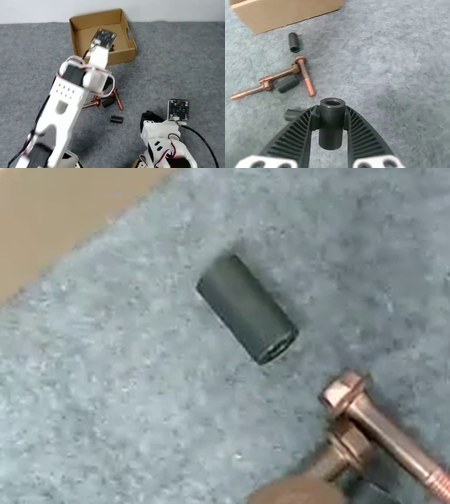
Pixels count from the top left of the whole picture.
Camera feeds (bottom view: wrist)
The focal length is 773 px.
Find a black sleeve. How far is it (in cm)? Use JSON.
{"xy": [246, 312], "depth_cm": 25.3}
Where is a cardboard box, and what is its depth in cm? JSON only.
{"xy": [50, 177], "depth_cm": 21.8}
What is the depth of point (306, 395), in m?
0.268
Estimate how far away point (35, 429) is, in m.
0.266
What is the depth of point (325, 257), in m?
0.271
